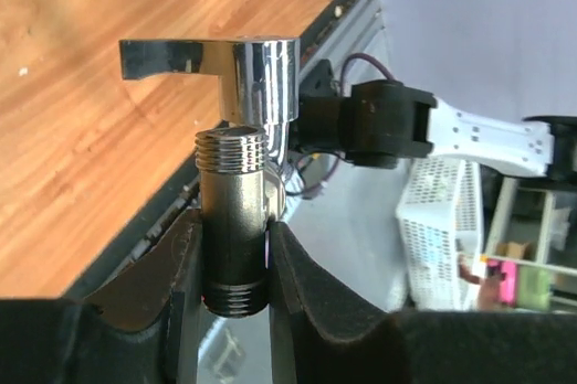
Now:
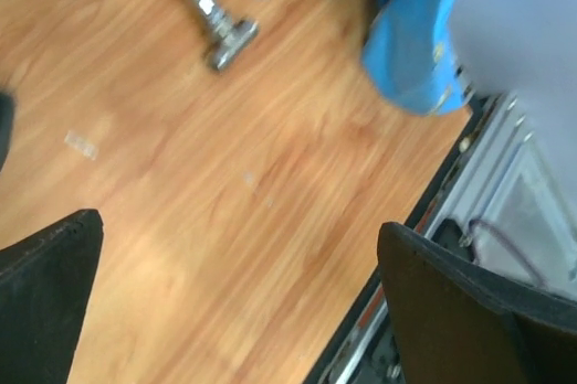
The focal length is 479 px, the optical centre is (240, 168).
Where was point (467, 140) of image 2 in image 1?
[339, 9]
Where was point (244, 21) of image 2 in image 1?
out of view
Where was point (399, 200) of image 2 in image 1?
[290, 20]
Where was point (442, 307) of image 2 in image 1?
on the gripper
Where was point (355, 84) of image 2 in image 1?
out of view
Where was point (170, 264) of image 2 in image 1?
out of view
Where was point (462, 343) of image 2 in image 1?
on the gripper
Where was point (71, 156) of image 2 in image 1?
out of view
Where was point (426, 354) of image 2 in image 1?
on the gripper
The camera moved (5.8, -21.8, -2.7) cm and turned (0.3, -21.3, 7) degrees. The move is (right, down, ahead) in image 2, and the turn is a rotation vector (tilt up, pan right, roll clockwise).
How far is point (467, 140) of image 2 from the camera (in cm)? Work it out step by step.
Same point in image 1: (339, 9)
Lens distortion: small
Corrected for the turn = (339, 9) rotated by (-0.3, 21.3, -7) degrees = (525, -38)
Disparity in y = -38 - 140 = -178 px
Pixels from centre = -38 - 168 = -206 px
Depth = (focal length * move down - pixels from centre * move ahead) / disparity = (479 * (-21.8) - (-206) * (-2.7)) / (-178) = (-10442.2 - 556.2) / (-178) = -10998.4 / (-178) = 61.8 cm
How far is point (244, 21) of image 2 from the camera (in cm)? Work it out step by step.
Same point in image 1: out of view, so can't triangulate
Depth by eye ~ 39.4 cm
